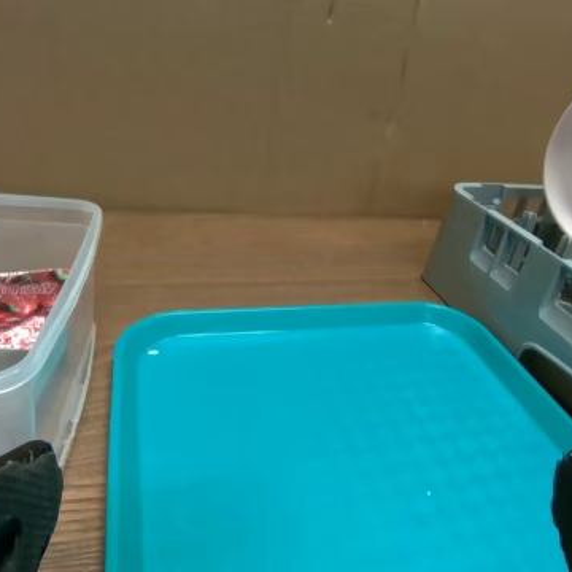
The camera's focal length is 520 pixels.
Should you shift left or right to be lined up with the teal tray at [342, 439]?

Right.

How much more must the gripper move forward for its fingers to be level with the teal tray at [342, 439]?

18.6 cm.

